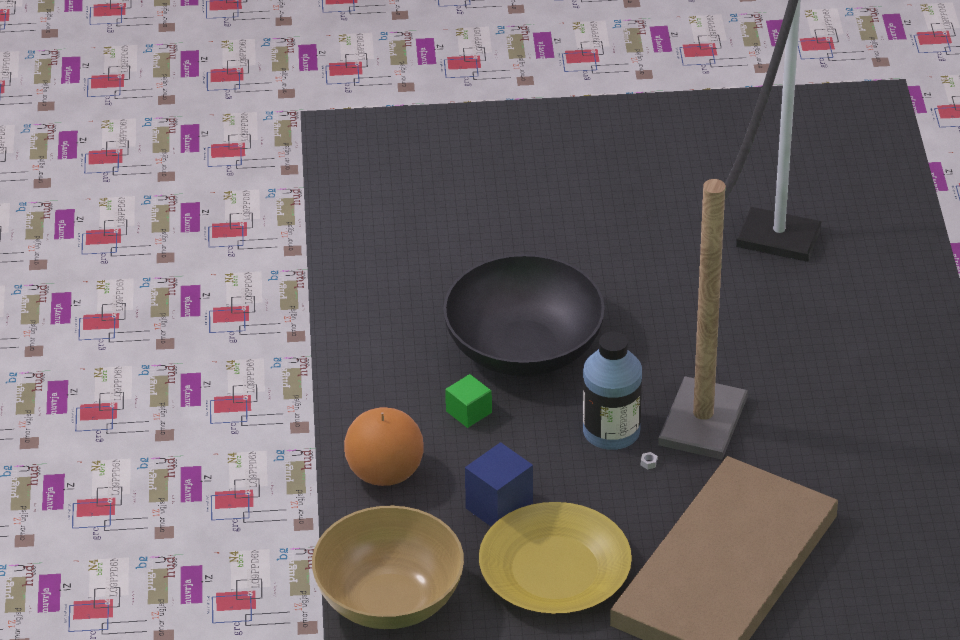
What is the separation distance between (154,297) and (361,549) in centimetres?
135.6

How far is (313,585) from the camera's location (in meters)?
4.135

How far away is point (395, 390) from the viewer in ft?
11.383

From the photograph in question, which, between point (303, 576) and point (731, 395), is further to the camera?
point (303, 576)

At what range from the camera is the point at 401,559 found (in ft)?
10.729

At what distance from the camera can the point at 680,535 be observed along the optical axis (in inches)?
128.67

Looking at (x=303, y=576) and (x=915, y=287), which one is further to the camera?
(x=303, y=576)

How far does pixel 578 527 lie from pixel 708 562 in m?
0.147

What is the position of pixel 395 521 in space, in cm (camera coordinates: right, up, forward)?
(-8.6, -20.6, 326.7)

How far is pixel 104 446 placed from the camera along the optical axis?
4.329 m

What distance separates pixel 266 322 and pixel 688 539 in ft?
4.479

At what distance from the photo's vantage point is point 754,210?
3661 mm

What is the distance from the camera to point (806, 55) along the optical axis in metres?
4.946

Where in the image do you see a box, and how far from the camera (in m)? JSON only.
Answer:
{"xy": [725, 558], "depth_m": 3.244}

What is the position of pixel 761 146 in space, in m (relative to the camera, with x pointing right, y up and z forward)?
(0.332, 0.205, 3.770)

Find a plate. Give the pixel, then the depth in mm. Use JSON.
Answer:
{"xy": [555, 557], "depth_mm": 3277}

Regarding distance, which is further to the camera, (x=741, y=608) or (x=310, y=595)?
(x=310, y=595)

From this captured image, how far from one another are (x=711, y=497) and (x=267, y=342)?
1297 mm

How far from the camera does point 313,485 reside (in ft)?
14.006
